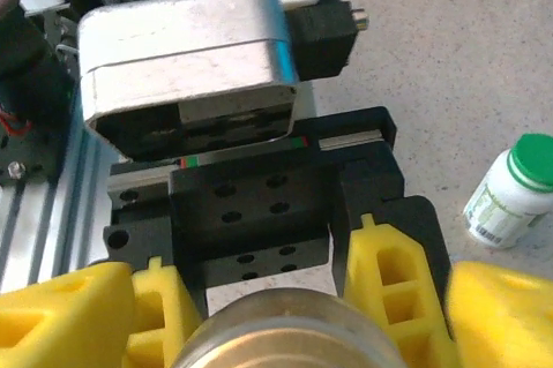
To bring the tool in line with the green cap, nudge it right.
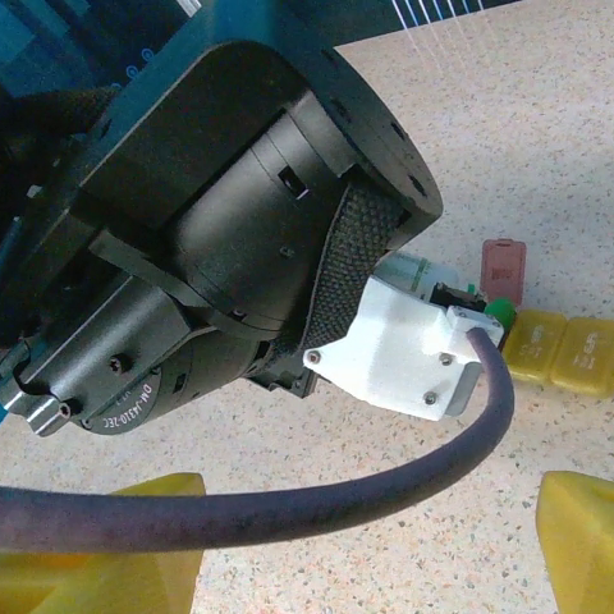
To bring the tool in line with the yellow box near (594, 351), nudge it right.
